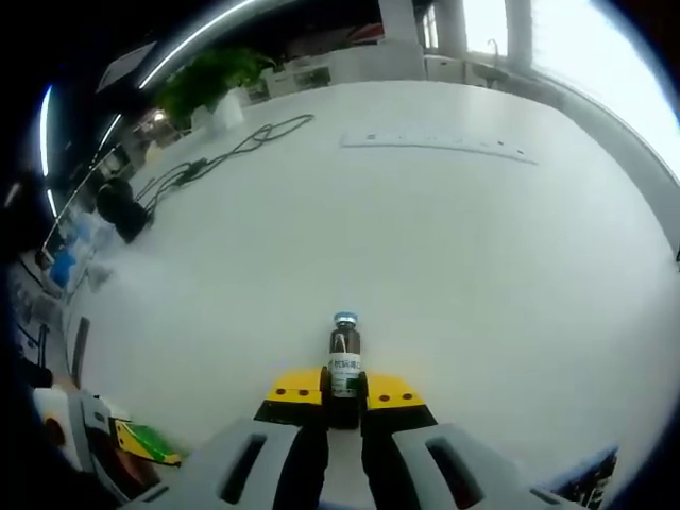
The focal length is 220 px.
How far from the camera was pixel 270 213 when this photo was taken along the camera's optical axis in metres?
0.223

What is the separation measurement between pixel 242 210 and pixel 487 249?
25.3 centimetres

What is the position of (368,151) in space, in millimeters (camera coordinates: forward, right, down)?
(266, 23, -139)

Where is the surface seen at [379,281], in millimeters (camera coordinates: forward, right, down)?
(154, 20, 15)

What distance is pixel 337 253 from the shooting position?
0.573 feet

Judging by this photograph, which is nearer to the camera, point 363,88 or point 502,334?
point 502,334

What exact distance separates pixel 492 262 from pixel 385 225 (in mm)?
93

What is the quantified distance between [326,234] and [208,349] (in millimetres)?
139

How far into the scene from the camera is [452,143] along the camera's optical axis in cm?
25.5

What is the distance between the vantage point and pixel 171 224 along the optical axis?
0.882 feet

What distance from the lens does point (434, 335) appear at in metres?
0.124

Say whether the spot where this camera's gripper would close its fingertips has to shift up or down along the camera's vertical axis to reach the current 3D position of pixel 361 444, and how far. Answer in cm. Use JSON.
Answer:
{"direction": "down", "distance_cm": 4.7}

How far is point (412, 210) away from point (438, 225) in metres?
0.027

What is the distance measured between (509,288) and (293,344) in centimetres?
15.5

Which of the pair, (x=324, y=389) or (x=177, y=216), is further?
(x=177, y=216)

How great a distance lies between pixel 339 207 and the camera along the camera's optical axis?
0.678 feet

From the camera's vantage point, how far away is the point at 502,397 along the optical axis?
90mm

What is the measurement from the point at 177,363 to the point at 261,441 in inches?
6.01

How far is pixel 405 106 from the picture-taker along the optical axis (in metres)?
0.374

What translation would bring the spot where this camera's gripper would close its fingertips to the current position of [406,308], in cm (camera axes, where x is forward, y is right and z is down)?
(1.1, 2.5, -2.3)

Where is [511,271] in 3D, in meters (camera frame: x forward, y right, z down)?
(0.137, 0.121, 0.010)

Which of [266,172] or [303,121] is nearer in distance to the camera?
[266,172]

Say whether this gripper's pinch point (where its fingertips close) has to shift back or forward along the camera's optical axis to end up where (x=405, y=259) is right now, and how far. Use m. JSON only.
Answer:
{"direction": "forward", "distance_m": 0.033}

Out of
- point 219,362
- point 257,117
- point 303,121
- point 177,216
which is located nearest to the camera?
point 219,362

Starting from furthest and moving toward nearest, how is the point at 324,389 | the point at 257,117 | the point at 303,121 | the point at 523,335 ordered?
the point at 257,117 > the point at 303,121 > the point at 523,335 > the point at 324,389

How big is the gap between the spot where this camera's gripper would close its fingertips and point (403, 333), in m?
0.023

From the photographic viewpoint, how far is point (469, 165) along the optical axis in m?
0.221
